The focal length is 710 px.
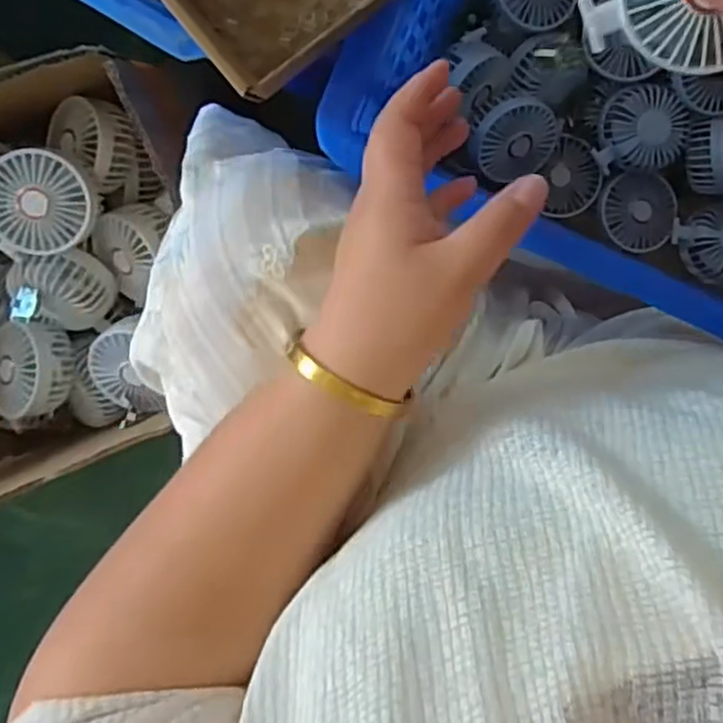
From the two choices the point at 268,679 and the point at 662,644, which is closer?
the point at 662,644

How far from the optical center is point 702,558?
242mm

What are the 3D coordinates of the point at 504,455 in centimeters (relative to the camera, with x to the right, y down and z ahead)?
(6.2, 3.9, 30.8)

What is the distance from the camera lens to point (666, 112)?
621 millimetres

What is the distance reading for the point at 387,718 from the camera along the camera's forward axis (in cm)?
24.0

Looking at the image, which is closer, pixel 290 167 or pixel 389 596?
pixel 389 596

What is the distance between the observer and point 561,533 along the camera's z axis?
0.877ft

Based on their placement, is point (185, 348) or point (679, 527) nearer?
point (679, 527)

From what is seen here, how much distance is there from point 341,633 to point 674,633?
0.378ft

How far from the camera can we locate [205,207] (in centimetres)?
39.1

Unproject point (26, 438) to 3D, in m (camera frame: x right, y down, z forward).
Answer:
(-0.331, 0.069, 0.788)

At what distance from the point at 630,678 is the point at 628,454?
0.087 metres

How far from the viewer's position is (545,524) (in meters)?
0.272

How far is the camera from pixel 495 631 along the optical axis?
25.0cm

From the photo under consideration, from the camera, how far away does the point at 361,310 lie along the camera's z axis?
0.299 metres

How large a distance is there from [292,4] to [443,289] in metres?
0.190

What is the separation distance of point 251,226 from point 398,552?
182 mm

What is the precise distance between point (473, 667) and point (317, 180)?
26.1cm

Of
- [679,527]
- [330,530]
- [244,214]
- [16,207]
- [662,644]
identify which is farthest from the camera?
[16,207]

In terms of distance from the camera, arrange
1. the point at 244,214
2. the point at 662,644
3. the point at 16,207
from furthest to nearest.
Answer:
1. the point at 16,207
2. the point at 244,214
3. the point at 662,644

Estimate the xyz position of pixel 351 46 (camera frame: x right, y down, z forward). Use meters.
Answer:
(-0.006, -0.175, 0.378)

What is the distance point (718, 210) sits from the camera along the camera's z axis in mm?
671

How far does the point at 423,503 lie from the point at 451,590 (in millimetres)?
47
